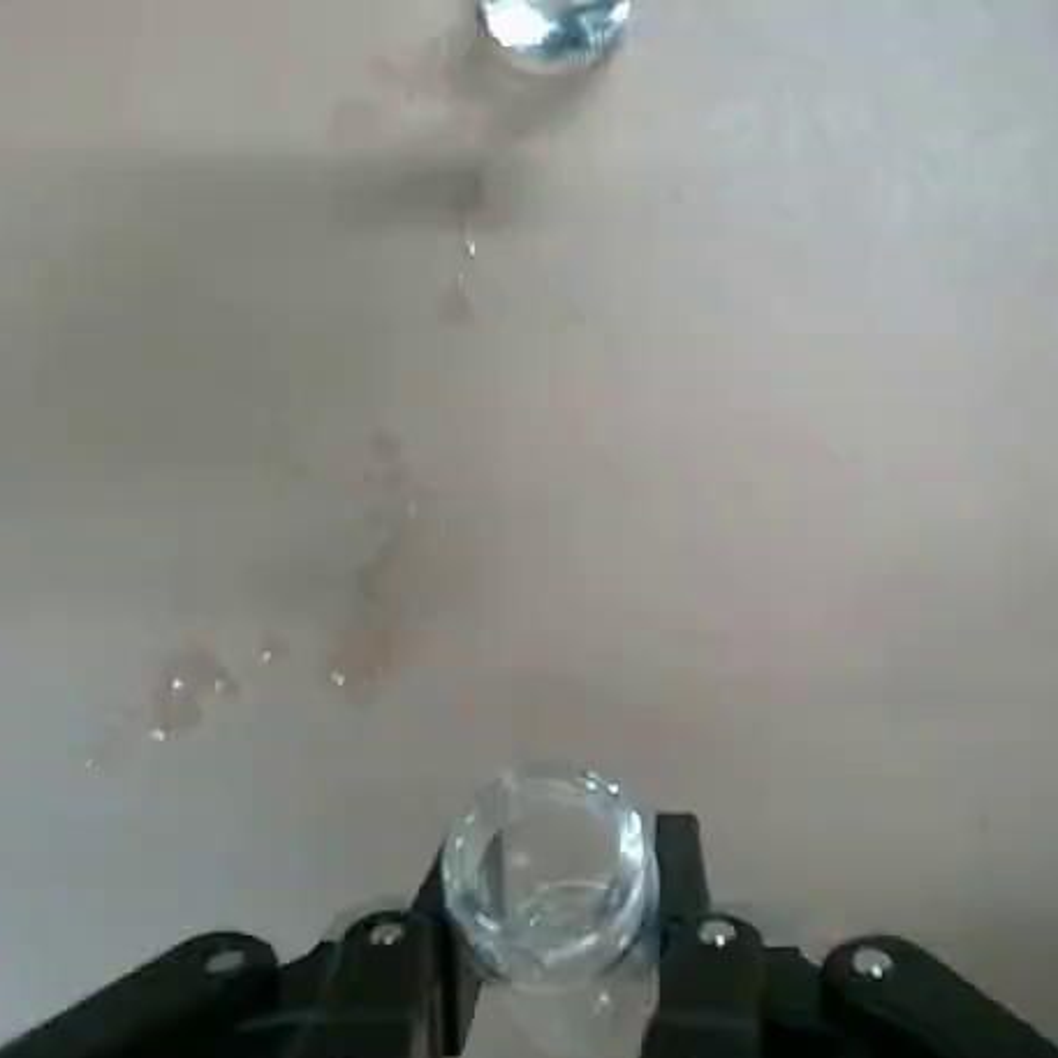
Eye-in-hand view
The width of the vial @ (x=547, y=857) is 1 inch.
